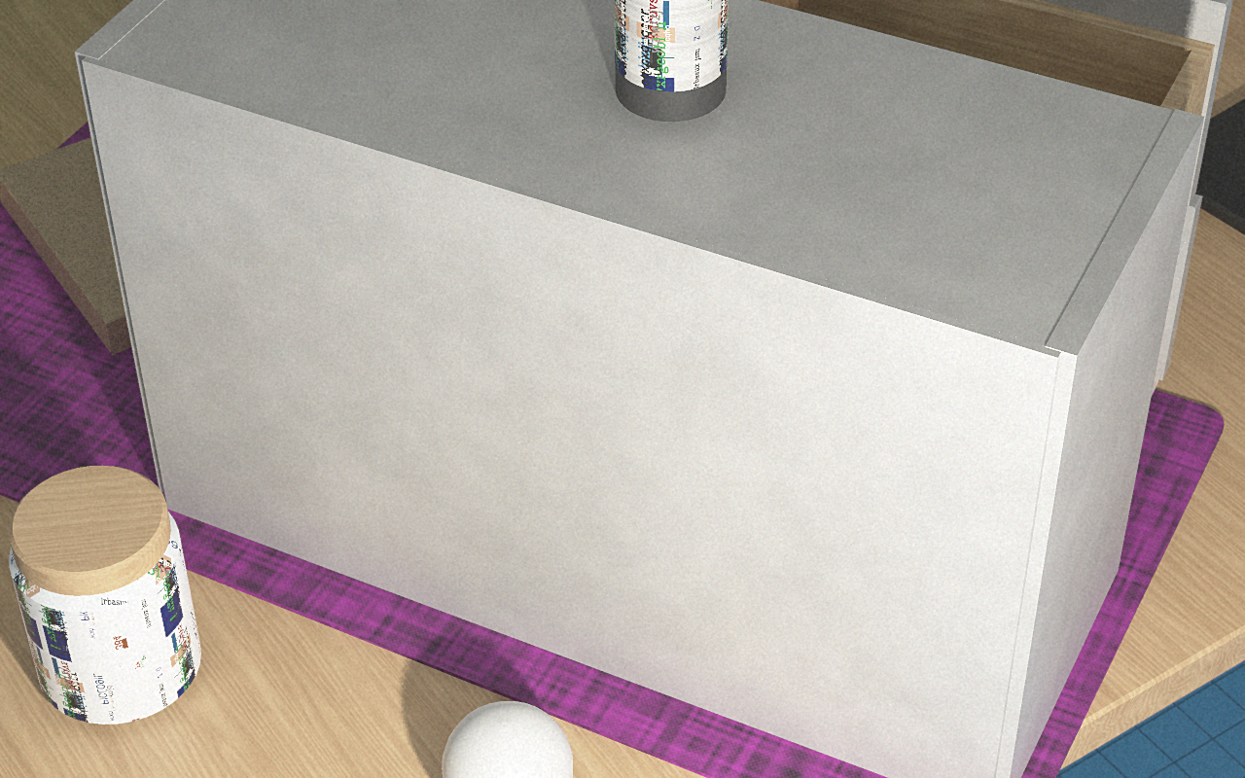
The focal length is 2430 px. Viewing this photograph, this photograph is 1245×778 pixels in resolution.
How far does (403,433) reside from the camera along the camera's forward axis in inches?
42.52

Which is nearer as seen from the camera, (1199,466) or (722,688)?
(722,688)

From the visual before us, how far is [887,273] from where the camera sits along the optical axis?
91.5cm

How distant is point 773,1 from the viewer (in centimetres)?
109.6

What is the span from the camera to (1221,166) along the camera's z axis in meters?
1.386

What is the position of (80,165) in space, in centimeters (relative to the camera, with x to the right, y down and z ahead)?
(-30.5, -12.6, 137.0)

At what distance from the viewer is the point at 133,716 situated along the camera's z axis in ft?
3.600

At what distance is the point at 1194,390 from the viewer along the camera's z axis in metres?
1.264

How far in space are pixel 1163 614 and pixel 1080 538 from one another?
0.490 ft

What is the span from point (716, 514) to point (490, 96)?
0.197m

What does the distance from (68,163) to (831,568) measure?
1.890ft

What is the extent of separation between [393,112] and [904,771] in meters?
0.363

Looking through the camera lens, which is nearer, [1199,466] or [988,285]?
[988,285]

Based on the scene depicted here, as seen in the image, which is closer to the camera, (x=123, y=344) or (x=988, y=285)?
(x=988, y=285)

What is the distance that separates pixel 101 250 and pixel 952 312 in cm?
58.1

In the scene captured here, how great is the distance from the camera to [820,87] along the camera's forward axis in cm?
100.3

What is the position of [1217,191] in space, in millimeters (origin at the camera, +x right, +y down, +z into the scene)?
(335, -111, 1370)

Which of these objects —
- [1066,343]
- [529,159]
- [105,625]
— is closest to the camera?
[1066,343]

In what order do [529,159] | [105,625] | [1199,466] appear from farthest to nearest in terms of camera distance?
[1199,466] → [105,625] → [529,159]

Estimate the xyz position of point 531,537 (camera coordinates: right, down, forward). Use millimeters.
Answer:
(-41, 66, 1085)

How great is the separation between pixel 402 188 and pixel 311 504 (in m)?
0.221

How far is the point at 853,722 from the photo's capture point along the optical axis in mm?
1063

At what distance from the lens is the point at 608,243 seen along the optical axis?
3.107ft
